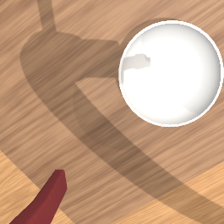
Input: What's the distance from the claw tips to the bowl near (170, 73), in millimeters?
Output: 293 millimeters
